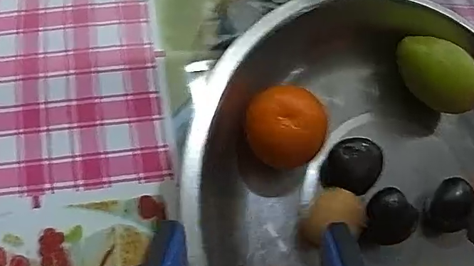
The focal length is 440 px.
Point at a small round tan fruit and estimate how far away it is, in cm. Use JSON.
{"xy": [333, 205], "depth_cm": 18.4}
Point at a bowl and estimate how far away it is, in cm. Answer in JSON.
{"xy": [329, 42], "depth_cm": 22.3}
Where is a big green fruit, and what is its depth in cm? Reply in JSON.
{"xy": [440, 74], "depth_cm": 21.7}
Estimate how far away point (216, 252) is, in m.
0.161
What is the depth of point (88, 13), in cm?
20.6
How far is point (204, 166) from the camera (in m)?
0.163
